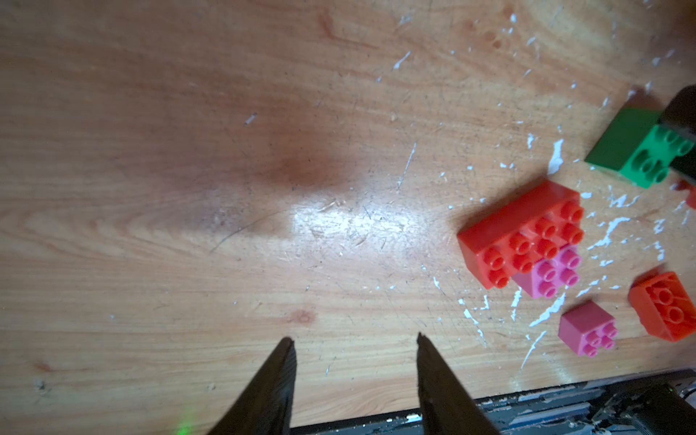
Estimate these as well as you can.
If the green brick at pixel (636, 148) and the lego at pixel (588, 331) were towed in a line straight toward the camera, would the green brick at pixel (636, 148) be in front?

yes

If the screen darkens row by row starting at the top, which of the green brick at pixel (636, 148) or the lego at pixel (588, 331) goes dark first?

the green brick

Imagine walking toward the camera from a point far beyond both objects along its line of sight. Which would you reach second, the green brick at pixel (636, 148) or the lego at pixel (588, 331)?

the green brick

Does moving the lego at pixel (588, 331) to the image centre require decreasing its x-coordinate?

yes

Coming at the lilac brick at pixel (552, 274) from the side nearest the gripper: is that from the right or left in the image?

left

